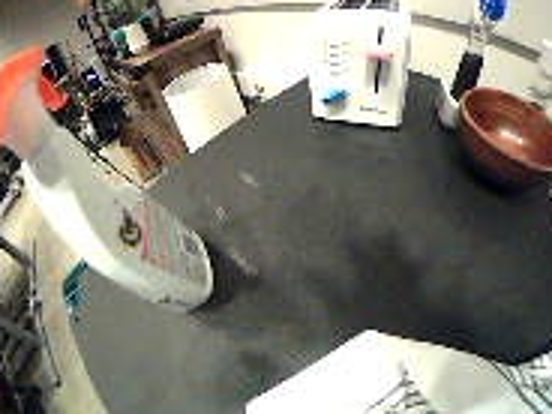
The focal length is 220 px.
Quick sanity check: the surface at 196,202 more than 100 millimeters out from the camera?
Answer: yes
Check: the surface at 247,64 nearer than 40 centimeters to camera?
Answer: no
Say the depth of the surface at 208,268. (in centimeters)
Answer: approximately 25.8 centimeters
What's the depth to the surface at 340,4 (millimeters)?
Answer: approximately 301 millimeters
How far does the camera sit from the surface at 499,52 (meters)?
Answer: approximately 0.266 meters
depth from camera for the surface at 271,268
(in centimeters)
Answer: approximately 26.4 centimeters
